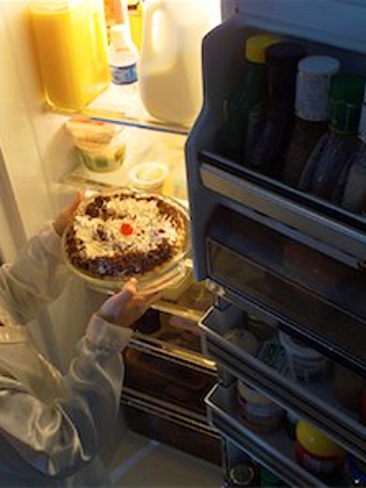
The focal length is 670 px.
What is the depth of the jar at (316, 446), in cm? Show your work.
Edges: (294, 435), (342, 473)
True span ~ 10.4 cm
Span in pixels = sqrt((342 - 294)**2 + (473 - 435)**2) = 61 px
Distance = focal length * true span / span in pixels = 670 * 10.4 / 61 = 114.2 cm
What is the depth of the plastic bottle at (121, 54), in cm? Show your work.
Edges: (123, 24), (123, 85)
True span ~ 12.1 cm
Span in pixels = 85 - 24 = 61 px
Distance = focal length * true span / span in pixels = 670 * 12.1 / 61 = 132.9 cm
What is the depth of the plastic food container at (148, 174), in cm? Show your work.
Edges: (128, 176), (169, 176)
True span ~ 9.1 cm
Span in pixels = 169 - 128 = 41 px
Distance = focal length * true span / span in pixels = 670 * 9.1 / 41 = 148.7 cm
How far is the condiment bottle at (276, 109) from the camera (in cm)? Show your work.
Edges: (286, 40), (264, 174)
True span ~ 16.8 cm
Span in pixels = sqrt((286 - 264)**2 + (174 - 40)**2) = 136 px
Distance = focal length * true span / span in pixels = 670 * 16.8 / 136 = 82.8 cm
